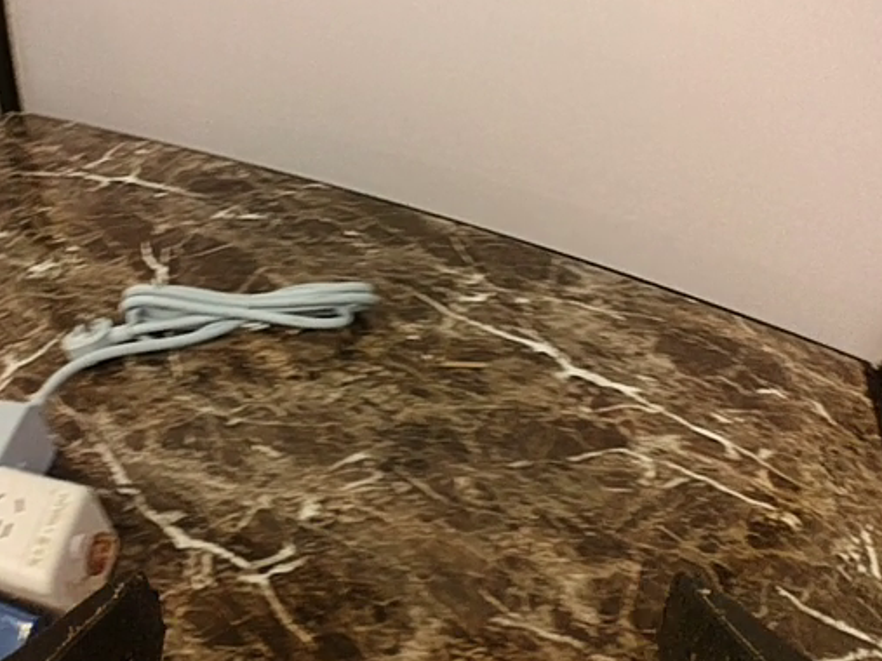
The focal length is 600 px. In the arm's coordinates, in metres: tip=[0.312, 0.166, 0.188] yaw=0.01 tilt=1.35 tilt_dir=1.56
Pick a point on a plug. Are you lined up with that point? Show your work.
Plug: pixel (35, 541)
Spot straight below the gripper: below the image
Error right in the image ≈ -0.149 m
Error up in the image ≈ 0.060 m
Image right, in the arm's axes = (cos(yaw), sin(yaw)) = (cos(0.01), sin(0.01)) = (1.000, 0.010)
Image up, in the arm's axes = (-sin(yaw), cos(yaw)) = (-0.010, 1.000)
Move = error right * image right + error up * image up = -0.149 * (1.000, 0.010) + 0.060 * (-0.010, 1.000) = (-0.150, 0.059) m
New position = tip + move = (0.312, 0.166) + (-0.150, 0.059) = (0.162, 0.225) m
Distance to move = sqrt((-0.150)^2 + 0.059^2) = 0.161 m
Lined up (within 0.02 m)? 0.161 >= 0.02, so no
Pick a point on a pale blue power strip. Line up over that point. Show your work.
Pale blue power strip: pixel (13, 433)
Spot straight below the gripper: below the image
Error right in the image ≈ -0.193 m
Error up in the image ≈ 0.120 m
Image right, in the arm's axes = (cos(yaw), sin(yaw)) = (cos(0.01), sin(0.01)) = (1.000, 0.010)
Image up, in the arm's axes = (-sin(yaw), cos(yaw)) = (-0.010, 1.000)
Move = error right * image right + error up * image up = -0.193 * (1.000, 0.010) + 0.120 * (-0.010, 1.000) = (-0.194, 0.118) m
New position = tip + move = (0.312, 0.166) + (-0.194, 0.118) = (0.118, 0.284) m
Distance to move = sqrt((-0.194)^2 + 0.118^2) = 0.227 m
Lined up before moving (within 0.02 m)? 0.227 >= 0.02, so no
